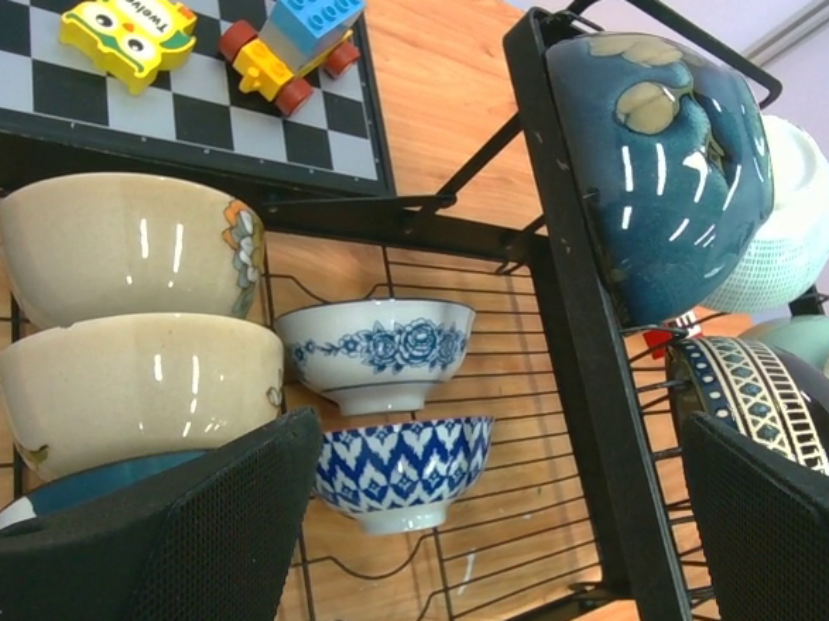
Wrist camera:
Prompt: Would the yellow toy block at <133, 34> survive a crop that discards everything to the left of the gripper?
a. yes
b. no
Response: b.

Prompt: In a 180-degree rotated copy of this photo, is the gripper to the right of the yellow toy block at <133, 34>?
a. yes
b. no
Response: b.

